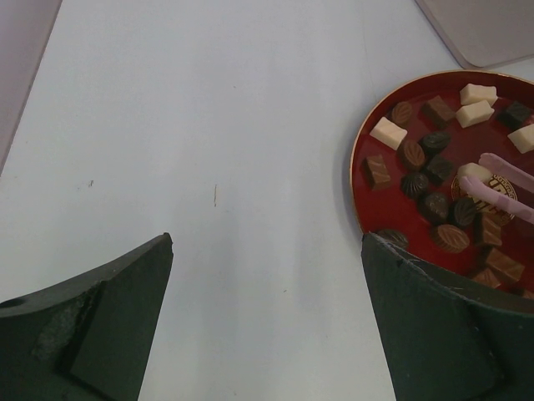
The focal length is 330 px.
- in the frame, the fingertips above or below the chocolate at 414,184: Below
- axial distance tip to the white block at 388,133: 20.8 cm
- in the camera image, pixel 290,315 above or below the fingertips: Below
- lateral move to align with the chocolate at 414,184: 15.3 cm to the right
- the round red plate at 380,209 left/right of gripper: Right
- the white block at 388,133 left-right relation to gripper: Right
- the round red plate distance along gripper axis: 13.1 cm
